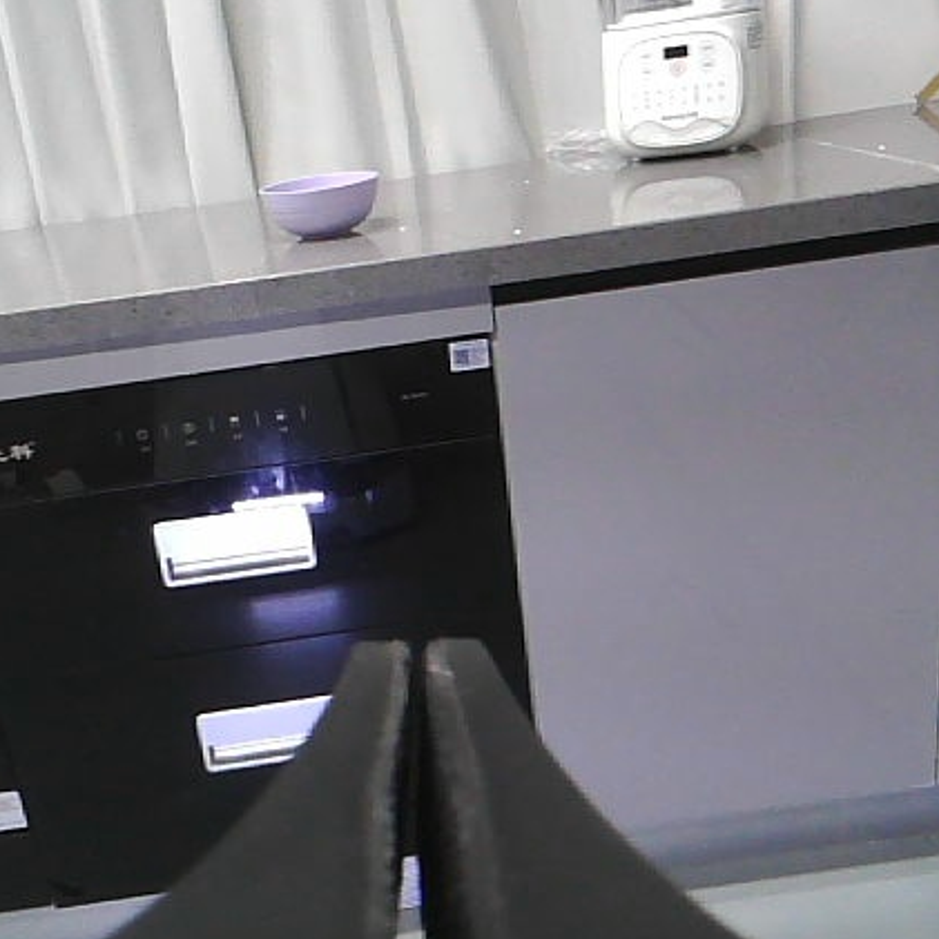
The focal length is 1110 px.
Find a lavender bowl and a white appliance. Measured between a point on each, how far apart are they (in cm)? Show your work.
Lavender bowl: at (324, 204), depth ~ 118.6 cm
White appliance: at (681, 45), depth ~ 136.4 cm
Gap across the image ~ 47.9 cm
Depth gap = 136.4 - 118.6 = 17.8 cm
Distance = sqrt(gap across the image**2 + depth gap**2) = sqrt(47.9**2 + 17.8**2) = 51.1 cm
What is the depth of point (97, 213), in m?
1.683
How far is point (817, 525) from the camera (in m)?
1.195
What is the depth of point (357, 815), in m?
0.083
